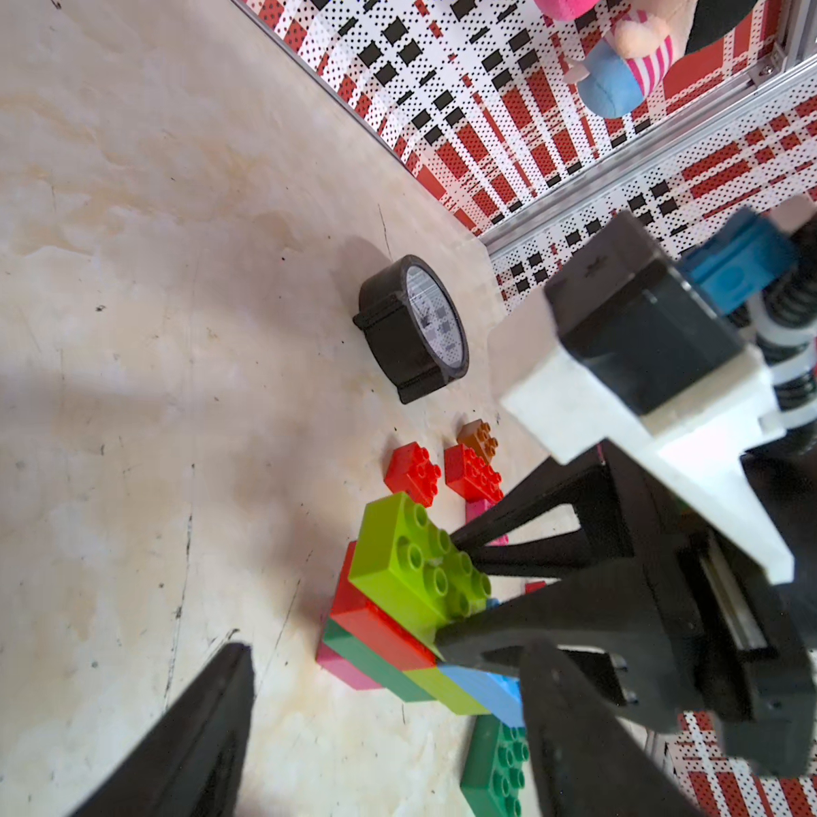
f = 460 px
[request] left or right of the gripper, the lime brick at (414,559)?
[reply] right
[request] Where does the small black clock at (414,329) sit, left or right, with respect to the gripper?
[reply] right
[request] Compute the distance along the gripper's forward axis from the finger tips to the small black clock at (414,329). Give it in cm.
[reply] 26.2
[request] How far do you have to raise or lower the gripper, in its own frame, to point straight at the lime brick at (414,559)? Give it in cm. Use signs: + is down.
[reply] 3.7
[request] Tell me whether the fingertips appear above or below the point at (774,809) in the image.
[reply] Above.
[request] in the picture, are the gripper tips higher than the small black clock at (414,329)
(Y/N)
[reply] N.
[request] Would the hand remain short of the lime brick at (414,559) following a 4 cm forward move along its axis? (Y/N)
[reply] Y.
